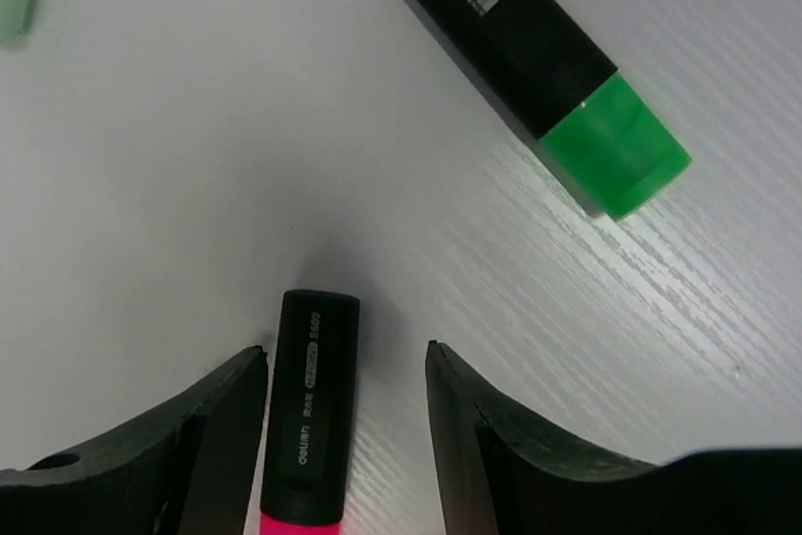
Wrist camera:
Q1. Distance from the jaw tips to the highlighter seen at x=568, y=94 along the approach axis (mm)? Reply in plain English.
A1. About 47 millimetres.

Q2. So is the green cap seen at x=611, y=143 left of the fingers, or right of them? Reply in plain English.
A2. Looks like right.

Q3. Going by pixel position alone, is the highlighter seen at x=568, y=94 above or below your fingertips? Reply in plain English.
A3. The highlighter seen at x=568, y=94 appears above the fingertips in the picture.

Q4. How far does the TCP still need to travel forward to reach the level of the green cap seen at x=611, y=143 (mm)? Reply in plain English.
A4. Roughly 37 millimetres.

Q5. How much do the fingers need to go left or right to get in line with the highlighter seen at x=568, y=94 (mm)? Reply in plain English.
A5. 59 millimetres right, approximately.

